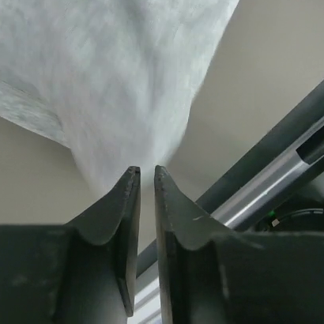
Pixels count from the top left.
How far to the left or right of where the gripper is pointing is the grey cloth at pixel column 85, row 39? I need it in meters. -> Left by 0.033 meters.
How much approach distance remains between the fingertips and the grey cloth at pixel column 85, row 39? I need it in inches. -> 2.3 inches.
